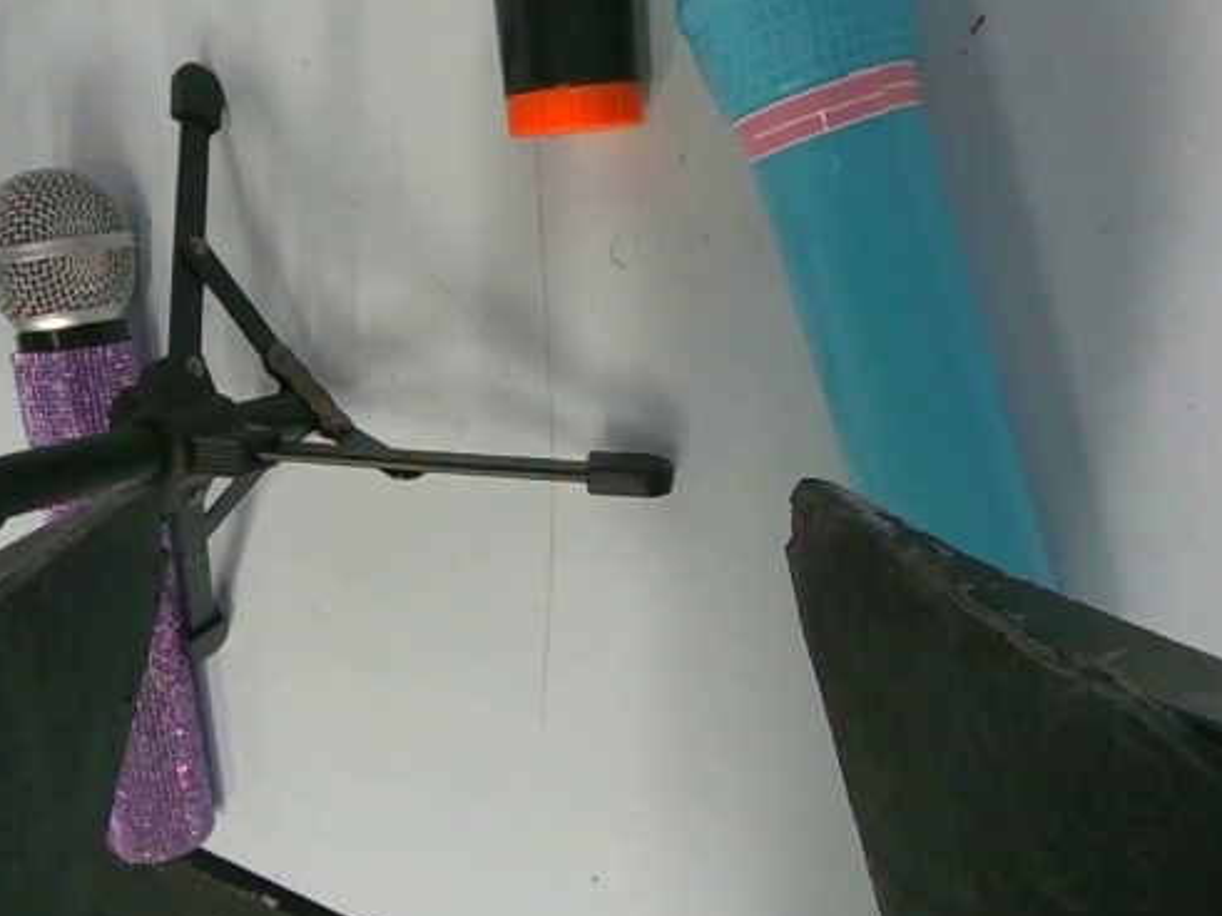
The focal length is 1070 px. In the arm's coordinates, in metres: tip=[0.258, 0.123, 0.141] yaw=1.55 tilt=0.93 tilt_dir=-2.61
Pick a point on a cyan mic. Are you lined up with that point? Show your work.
Cyan mic: pixel (862, 148)
Where the gripper would land if it went straight down: (786, 390)
Error right in the picture ≈ 0.025 m
Error up in the picture ≈ 0.053 m
Picture right, in the arm's axes = (cos(yaw), sin(yaw)) = (cos(1.55), sin(1.55)) = (0.021, 1.000)
Picture up, in the arm's axes = (-sin(yaw), cos(yaw)) = (-1.000, 0.021)
Move = error right × picture right + error up × picture up = 0.025 × (0.021, 1.000) + 0.053 × (-1.000, 0.021) = (-0.052, 0.026) m
New position = tip + move = (0.258, 0.123) + (-0.052, 0.026) = (0.206, 0.149) m
Length of the move = √((-0.052)² + 0.026²) = 0.058 m
Lined up (within 0.02 m)? 0.058 ≥ 0.02, so no
